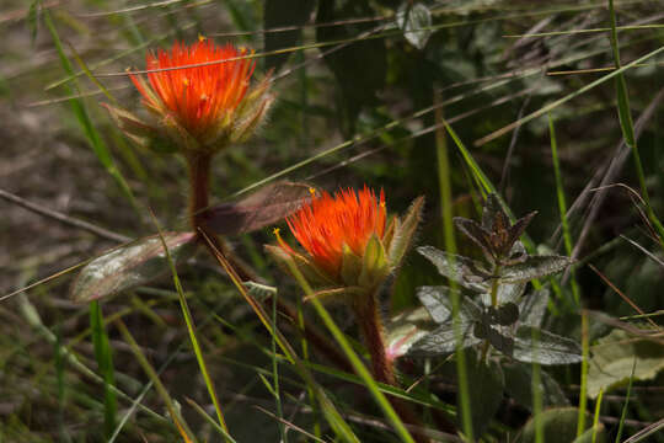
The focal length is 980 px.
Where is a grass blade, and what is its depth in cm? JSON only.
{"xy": [85, 118], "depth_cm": 25.7}
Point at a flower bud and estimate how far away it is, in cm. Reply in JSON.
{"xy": [197, 99], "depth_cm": 21.2}
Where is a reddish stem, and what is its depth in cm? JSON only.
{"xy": [375, 339], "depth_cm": 21.0}
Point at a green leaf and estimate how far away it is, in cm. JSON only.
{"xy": [130, 266], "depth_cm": 22.0}
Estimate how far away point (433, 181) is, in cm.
29.6
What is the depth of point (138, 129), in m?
0.222
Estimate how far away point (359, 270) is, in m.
0.198
